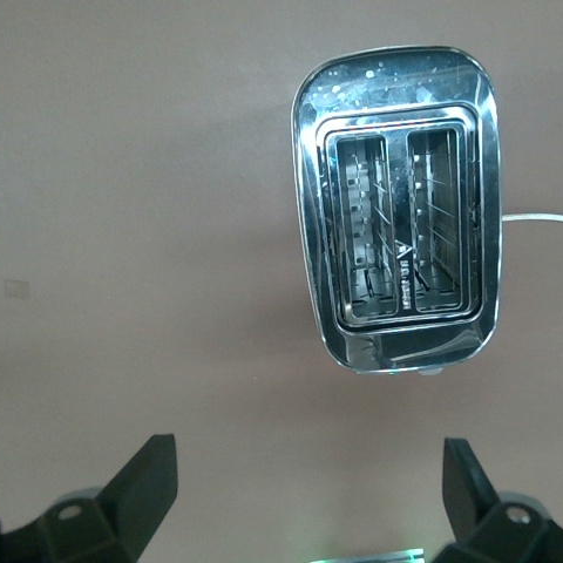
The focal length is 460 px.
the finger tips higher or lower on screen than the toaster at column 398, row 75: lower
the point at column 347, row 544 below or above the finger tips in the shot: below
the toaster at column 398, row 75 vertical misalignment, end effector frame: 18.6 centimeters up
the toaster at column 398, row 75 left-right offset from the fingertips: 5.0 centimeters to the right
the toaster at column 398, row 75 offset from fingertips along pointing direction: 17.3 centimeters
